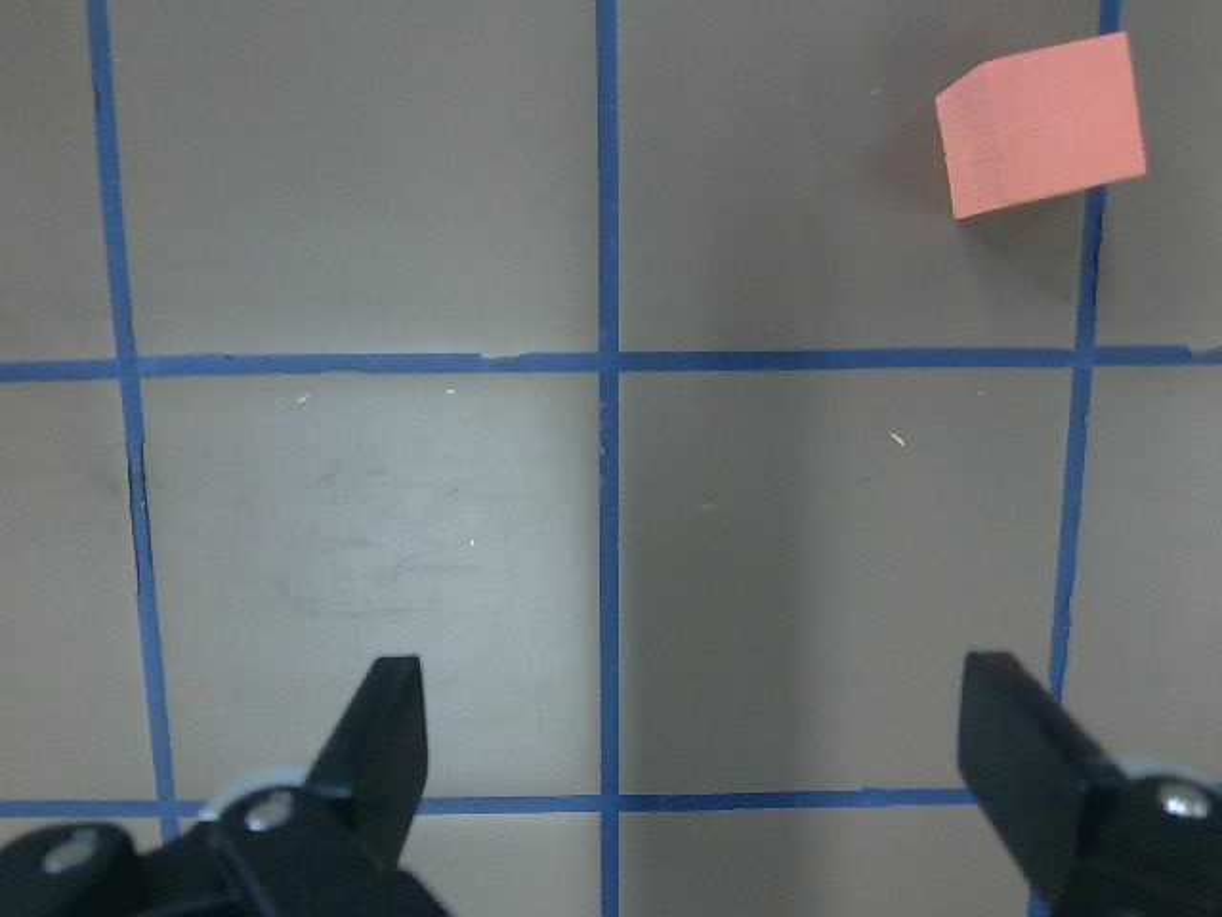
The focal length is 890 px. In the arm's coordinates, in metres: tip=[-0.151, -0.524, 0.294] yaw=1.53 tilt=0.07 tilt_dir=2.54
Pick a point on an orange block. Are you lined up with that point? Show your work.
Orange block: pixel (1041, 123)
Going straight down, the gripper lands at: (640, 446)
Offset right in the picture ≈ 0.169 m
Offset up in the picture ≈ 0.142 m
Picture right, in the arm's axes = (cos(yaw), sin(yaw)) = (cos(1.53), sin(1.53)) = (0.041, 0.999)
Picture up, in the arm's axes = (-sin(yaw), cos(yaw)) = (-0.999, 0.041)
Move = offset right · picture right + offset up · picture up = 0.169 · (0.041, 0.999) + 0.142 · (-0.999, 0.041) = (-0.135, 0.175) m
Target = tip + move = (-0.151, -0.524) + (-0.135, 0.175) = (-0.286, -0.349) m
Distance to move = √((-0.135)² + 0.175²) = 0.221 m
Lined up (within 0.02 m)? 0.221 ≥ 0.02, so no
